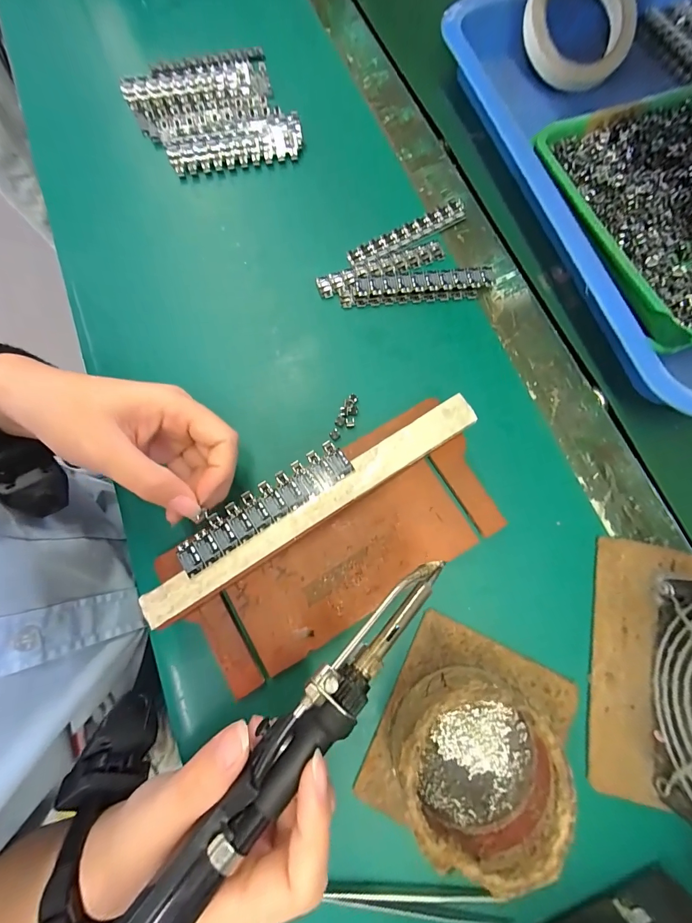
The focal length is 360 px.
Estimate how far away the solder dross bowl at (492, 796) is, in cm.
19.0
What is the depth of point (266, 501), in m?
0.201
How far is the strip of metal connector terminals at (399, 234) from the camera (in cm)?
29.8
